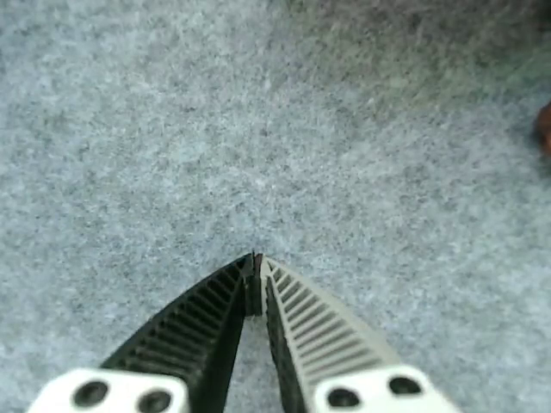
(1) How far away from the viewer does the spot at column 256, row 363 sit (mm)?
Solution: From where the picture was taken, the spot at column 256, row 363 is about 125 millimetres away.
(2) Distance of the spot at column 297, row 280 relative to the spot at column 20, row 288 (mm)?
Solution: The distance of the spot at column 20, row 288 from the spot at column 297, row 280 is about 95 millimetres.
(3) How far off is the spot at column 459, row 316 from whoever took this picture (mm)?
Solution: Looking through the camera, the spot at column 459, row 316 is about 116 millimetres away.
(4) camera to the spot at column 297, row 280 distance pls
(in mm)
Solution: The camera is separated from the spot at column 297, row 280 by 104 millimetres.
